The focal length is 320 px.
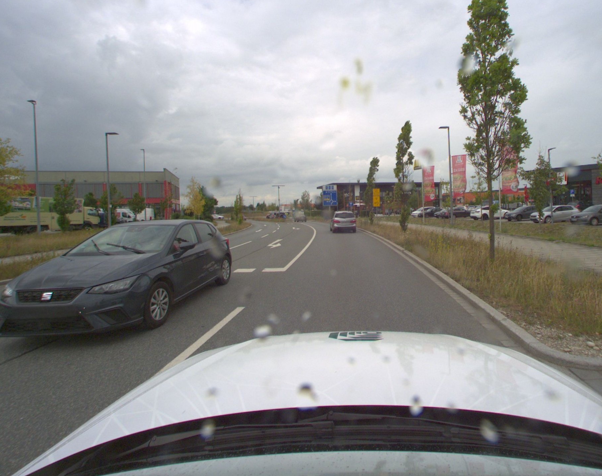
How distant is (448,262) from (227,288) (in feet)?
16.7

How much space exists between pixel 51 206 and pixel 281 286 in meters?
35.3

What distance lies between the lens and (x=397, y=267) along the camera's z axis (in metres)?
8.37

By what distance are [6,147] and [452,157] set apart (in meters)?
30.2

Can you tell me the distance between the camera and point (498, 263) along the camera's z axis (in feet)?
22.4

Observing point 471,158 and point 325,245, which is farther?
point 325,245

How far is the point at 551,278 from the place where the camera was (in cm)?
518

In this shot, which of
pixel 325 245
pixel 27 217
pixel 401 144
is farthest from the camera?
pixel 27 217

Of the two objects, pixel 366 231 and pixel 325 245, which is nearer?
pixel 325 245

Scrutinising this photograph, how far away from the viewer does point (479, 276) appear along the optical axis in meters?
6.29

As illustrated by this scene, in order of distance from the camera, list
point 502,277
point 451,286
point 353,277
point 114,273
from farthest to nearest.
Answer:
point 353,277 > point 451,286 > point 502,277 > point 114,273

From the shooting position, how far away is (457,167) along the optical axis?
27640 mm

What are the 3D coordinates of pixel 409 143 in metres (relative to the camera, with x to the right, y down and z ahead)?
(6.39, -5.44, 17.71)

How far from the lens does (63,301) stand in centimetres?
429

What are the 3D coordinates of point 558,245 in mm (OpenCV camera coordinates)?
(8546, 311, 9586)

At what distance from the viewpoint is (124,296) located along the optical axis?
441 cm

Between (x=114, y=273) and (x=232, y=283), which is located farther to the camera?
(x=232, y=283)

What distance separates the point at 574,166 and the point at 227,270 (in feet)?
174

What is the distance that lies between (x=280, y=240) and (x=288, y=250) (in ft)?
16.5

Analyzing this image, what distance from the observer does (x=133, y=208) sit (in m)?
44.5

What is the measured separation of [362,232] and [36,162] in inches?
1028

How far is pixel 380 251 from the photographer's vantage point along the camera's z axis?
11.8 meters

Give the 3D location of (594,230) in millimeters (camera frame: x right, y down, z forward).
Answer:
(18000, -328, 17295)
